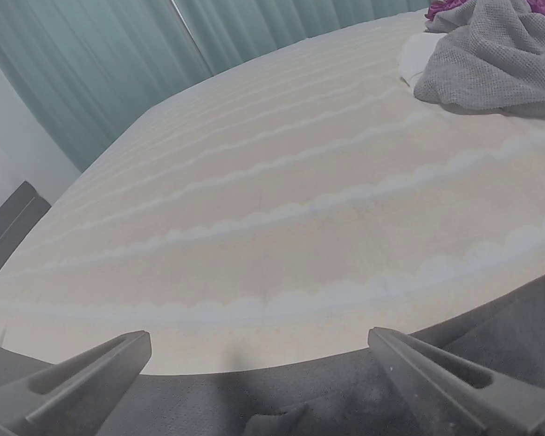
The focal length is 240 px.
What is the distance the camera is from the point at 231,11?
1.027 meters

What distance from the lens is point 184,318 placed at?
0.499 feet

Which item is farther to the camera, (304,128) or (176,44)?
(176,44)

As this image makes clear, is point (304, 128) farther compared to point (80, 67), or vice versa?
point (80, 67)

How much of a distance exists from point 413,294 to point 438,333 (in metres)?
0.025

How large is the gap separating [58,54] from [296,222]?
2154 millimetres

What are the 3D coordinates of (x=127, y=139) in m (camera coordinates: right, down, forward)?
(-0.483, -0.264, 0.702)

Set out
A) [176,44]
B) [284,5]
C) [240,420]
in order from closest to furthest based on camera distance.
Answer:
[240,420], [284,5], [176,44]

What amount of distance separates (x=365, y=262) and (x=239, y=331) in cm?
8.5

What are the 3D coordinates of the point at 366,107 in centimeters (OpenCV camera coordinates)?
(11.2, -12.9, 26.1)

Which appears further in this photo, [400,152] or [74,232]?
[74,232]

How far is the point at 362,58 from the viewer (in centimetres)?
40.6

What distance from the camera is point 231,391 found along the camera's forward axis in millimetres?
103

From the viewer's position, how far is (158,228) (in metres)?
0.242

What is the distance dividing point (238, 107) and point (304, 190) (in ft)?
1.042

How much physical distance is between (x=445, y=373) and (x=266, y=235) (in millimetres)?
142

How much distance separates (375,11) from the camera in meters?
0.969

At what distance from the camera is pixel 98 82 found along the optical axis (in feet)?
4.284

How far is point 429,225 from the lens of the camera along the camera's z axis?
0.446 ft

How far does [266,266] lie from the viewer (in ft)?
0.529

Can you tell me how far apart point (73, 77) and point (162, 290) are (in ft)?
6.762

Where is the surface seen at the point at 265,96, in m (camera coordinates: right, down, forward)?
(-0.010, -0.231, 0.430)

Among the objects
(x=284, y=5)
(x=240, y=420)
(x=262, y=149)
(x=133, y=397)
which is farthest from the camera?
(x=284, y=5)
